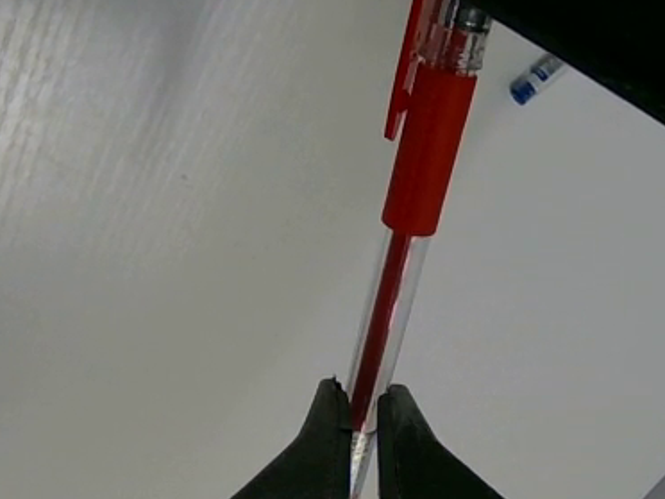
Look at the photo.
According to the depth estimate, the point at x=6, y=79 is 22.5 cm from the camera.
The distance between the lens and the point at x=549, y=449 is 52.3 cm.
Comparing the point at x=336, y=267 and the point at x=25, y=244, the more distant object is the point at x=336, y=267.
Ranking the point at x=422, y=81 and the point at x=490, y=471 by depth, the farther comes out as the point at x=490, y=471.
